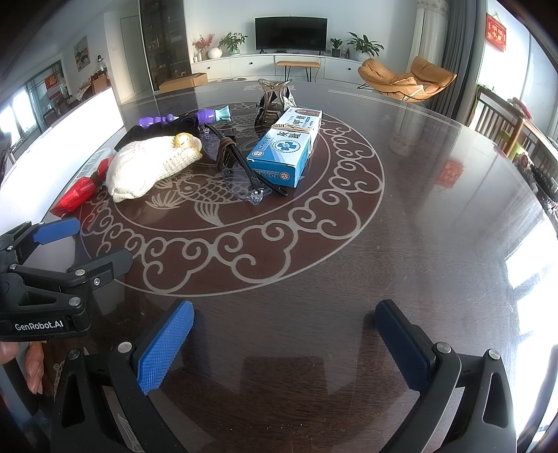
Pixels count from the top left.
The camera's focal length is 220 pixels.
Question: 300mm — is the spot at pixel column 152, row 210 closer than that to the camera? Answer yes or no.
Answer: Yes

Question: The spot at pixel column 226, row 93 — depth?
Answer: Approx. 36.9cm

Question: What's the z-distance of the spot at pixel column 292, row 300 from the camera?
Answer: Approx. 12.1cm

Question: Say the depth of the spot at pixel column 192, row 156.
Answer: Approx. 18.2cm

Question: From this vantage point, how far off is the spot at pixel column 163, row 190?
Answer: Approx. 17.9cm

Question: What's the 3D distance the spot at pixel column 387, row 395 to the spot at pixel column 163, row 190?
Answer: Approx. 23.7cm

